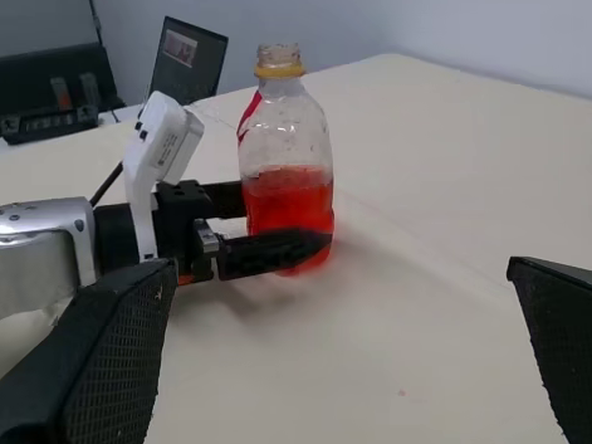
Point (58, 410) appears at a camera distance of 57 mm.
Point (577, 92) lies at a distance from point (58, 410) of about 706 mm.
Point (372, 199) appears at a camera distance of 424 mm.
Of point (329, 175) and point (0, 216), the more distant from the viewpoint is point (329, 175).
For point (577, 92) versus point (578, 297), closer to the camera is point (578, 297).
